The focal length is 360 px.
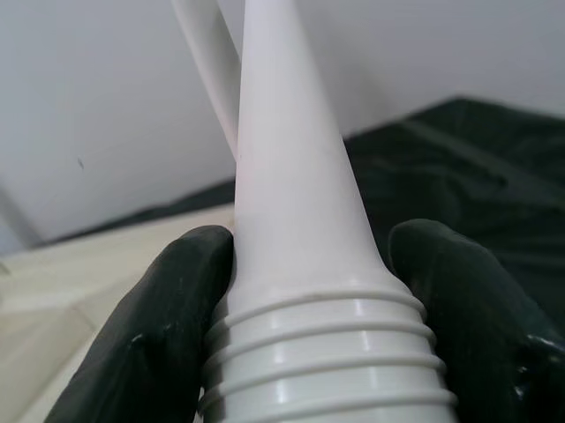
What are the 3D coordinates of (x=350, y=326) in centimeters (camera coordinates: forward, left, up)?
(5.9, -1.1, -2.0)

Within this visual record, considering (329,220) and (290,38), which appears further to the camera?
(290,38)

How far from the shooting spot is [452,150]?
0.407m

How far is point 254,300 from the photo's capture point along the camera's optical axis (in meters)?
0.065

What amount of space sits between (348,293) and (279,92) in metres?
0.069

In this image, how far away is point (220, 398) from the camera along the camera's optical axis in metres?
0.061

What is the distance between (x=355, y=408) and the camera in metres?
0.054

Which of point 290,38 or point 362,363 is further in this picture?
point 290,38

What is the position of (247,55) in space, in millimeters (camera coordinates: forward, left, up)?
(132, 13, 57)

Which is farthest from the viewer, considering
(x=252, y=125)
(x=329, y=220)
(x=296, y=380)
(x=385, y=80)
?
(x=385, y=80)

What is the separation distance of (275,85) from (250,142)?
2.3cm

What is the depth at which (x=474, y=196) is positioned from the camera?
12.00 inches

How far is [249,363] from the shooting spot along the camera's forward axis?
6.0cm

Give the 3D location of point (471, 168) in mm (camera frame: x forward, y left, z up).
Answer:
(353, -187, 39)

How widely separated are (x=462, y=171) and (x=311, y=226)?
0.329 meters

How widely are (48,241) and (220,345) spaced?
61.7 centimetres

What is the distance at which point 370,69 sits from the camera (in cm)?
45.0

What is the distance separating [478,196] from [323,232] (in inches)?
10.91

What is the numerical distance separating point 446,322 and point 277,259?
34 millimetres

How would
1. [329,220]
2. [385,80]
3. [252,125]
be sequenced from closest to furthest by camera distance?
[329,220]
[252,125]
[385,80]

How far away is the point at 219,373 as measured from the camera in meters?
0.063

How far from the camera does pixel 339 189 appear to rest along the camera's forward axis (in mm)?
87
